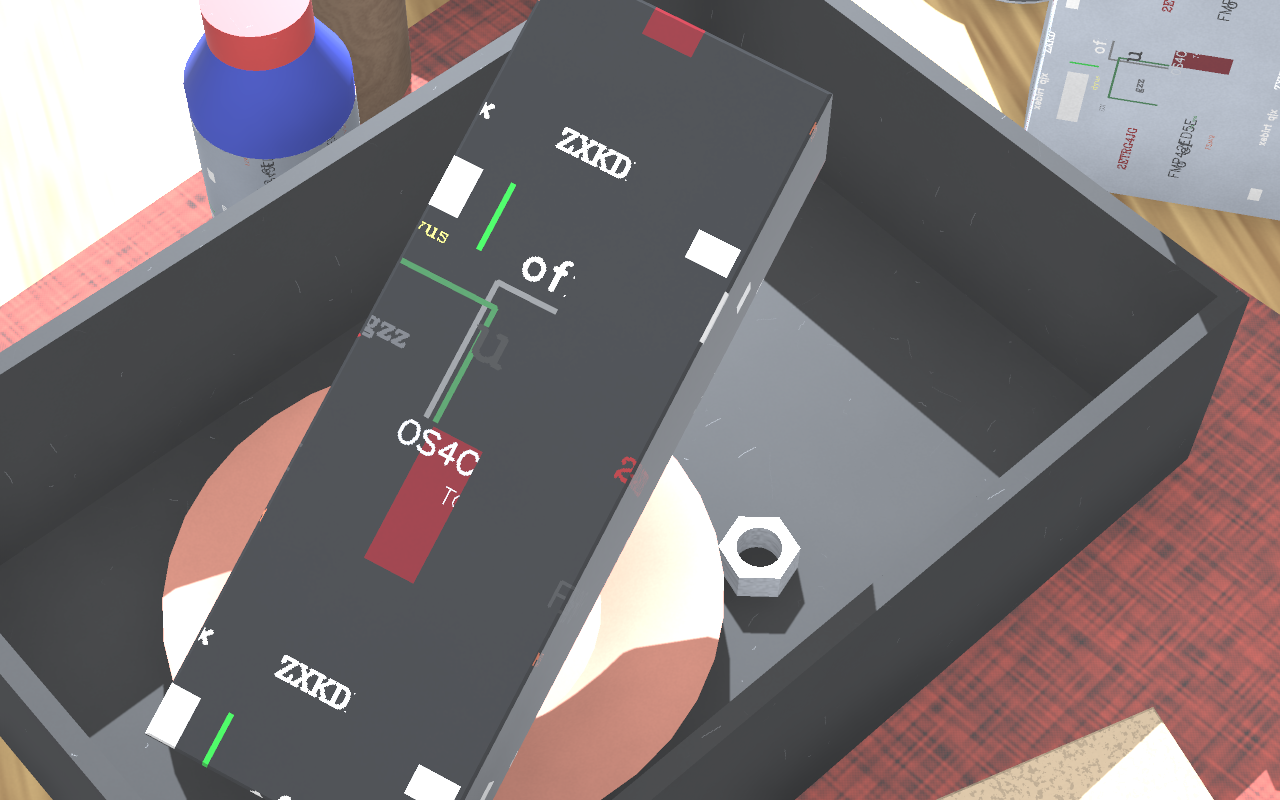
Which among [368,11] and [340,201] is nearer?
[340,201]

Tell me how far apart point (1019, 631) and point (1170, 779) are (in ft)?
0.215

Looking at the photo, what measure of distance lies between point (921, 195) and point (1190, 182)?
0.297ft

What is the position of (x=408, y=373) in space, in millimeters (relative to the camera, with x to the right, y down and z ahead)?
(-51, -6, 496)

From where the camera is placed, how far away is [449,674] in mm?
488

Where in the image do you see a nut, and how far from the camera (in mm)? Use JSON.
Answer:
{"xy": [767, 539], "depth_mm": 615}

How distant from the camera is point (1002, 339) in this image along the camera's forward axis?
0.662 metres

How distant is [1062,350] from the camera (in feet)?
2.129

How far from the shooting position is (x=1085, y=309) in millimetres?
629

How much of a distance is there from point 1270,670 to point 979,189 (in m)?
0.155

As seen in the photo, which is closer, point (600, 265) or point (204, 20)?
point (600, 265)

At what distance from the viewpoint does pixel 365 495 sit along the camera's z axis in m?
0.494

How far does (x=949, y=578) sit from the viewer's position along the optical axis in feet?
1.806

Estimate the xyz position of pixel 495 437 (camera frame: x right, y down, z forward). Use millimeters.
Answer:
(-32, 8, 493)

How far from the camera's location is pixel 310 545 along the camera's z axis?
0.493 m

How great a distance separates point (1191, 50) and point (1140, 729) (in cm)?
20.1

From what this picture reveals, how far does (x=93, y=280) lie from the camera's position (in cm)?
67.3

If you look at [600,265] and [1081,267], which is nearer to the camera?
[600,265]
